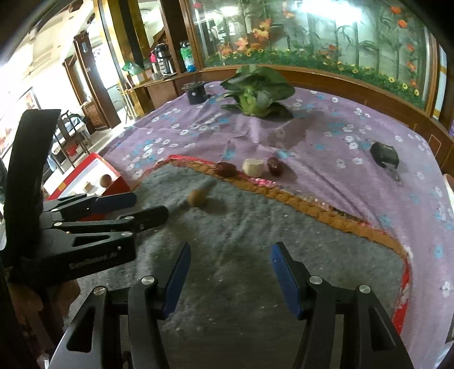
Question: Given a 0.01 m finger opening, is the pale chunk too wide? (Y/N)
Answer: Y

Question: What 3D move in camera directions (left/right, up/down, forward/back) takes the pale chunk at pixel (253, 167) to the position of the round brown fruit at pixel (198, 197)? Answer in meters.
Answer: left 0.065 m, then down 0.037 m, then back 0.012 m

